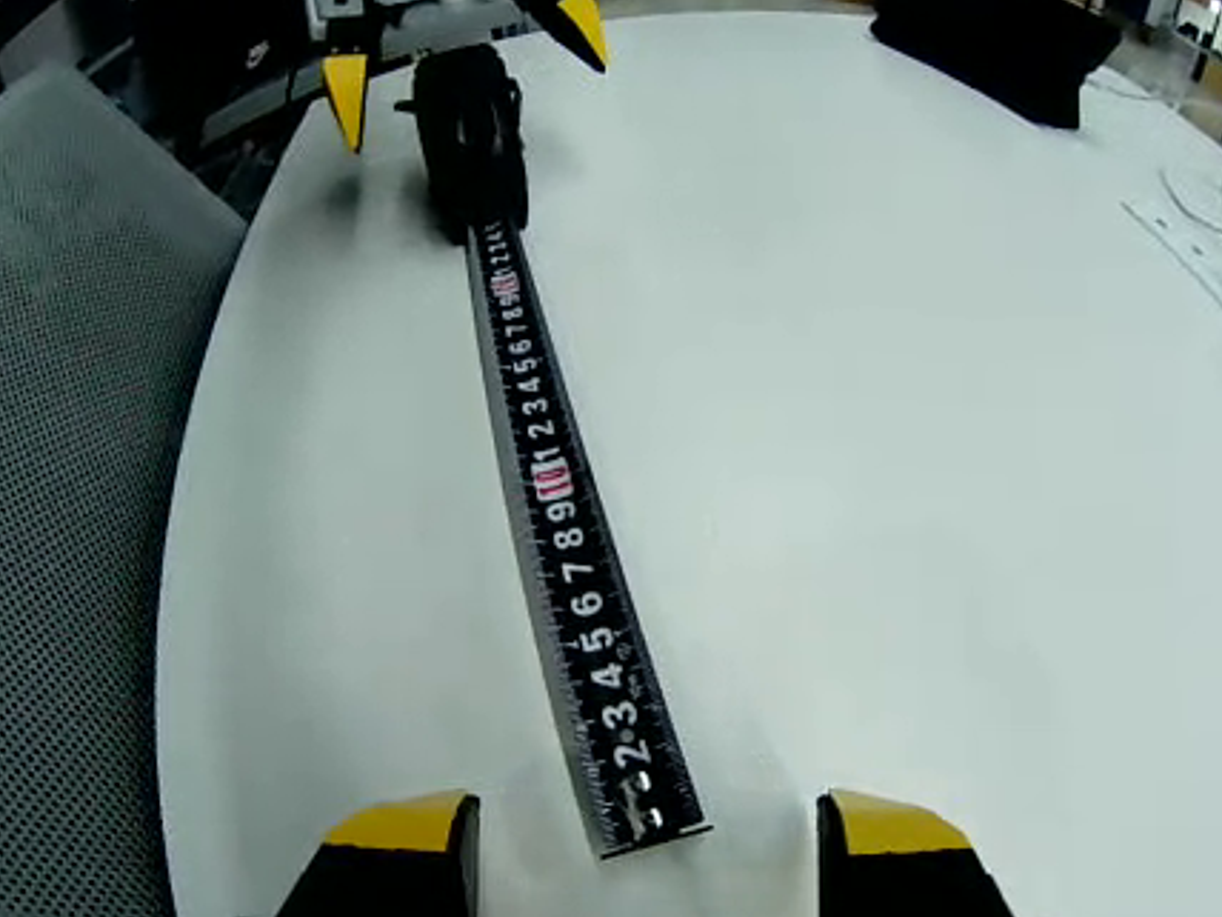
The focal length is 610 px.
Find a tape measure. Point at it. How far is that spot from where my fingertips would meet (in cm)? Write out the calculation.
Where the fingertips would meet: pixel (648, 791), depth ≈ 12.5 cm
Tape measure: pixel (635, 784), depth ≈ 12.8 cm
Forward = object depth - fingertip depth = 12.8 - 12.5 = 0.3 cm
Right of the fingertips ≈ -0.3 cm
Down from the fingertips ≈ -0.1 cm
Distance = √(forward² + right² + down²) = √(0.3² + (-0.3)² + (-0.1)²) = 0.4 cm
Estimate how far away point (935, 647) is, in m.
0.150
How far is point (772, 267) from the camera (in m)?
0.233
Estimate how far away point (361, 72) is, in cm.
20.0
